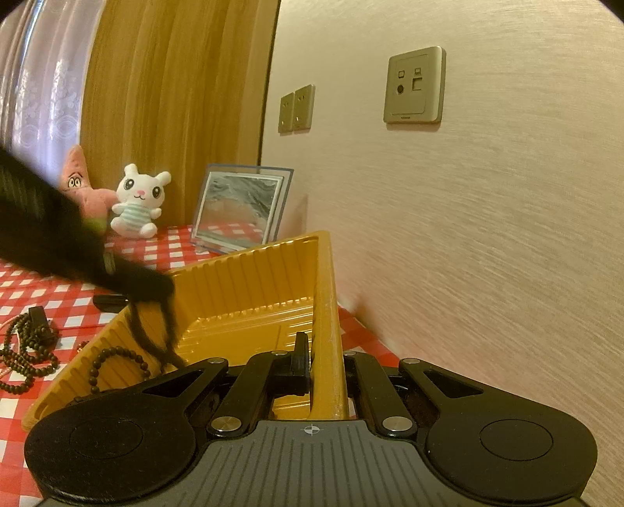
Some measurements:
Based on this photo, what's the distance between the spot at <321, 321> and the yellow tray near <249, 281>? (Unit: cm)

17.6 cm

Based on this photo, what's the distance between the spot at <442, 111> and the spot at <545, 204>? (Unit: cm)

12.9 cm

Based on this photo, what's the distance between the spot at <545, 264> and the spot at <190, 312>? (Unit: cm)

33.4 cm

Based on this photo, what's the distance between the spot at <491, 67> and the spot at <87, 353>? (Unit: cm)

38.0 cm

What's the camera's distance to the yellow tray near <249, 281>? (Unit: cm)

29.3 cm

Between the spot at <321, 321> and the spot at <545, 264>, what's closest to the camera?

the spot at <321, 321>

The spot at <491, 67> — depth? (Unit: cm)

16.0 cm

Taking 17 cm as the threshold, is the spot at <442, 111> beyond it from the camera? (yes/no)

yes

